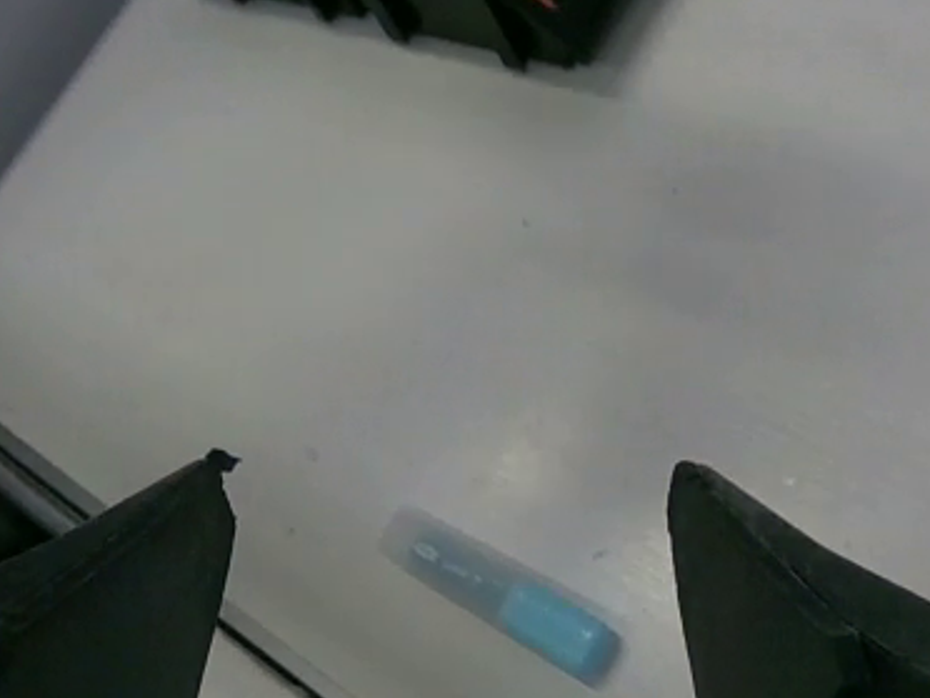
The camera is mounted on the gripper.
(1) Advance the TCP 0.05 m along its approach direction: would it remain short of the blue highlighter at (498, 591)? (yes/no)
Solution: yes
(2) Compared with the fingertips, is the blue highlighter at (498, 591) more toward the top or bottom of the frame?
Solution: The blue highlighter at (498, 591) is closer to the bottom edge than the fingertips.
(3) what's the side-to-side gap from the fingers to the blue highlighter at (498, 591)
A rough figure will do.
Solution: Looks like 0.01 m right.
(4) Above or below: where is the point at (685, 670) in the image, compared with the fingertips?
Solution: The point at (685, 670) appears below the fingertips in the image.
